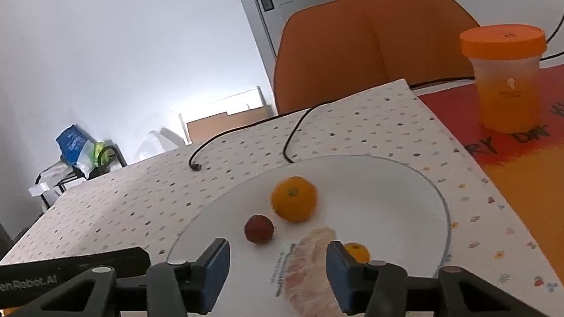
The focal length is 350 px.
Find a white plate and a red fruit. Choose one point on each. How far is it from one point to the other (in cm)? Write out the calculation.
White plate: at (376, 202), depth ≈ 26.7 cm
Red fruit: at (260, 229), depth ≈ 28.0 cm
Offset in the image plane ≈ 9.5 cm
Depth offset = 28.0 − 26.7 = 1.3 cm
Total distance = √(offset in the image plane² + depth offset²) = √(9.5² + 1.3²) = 9.6 cm
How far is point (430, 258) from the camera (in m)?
0.177
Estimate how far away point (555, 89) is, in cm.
35.7
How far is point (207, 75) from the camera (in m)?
1.720
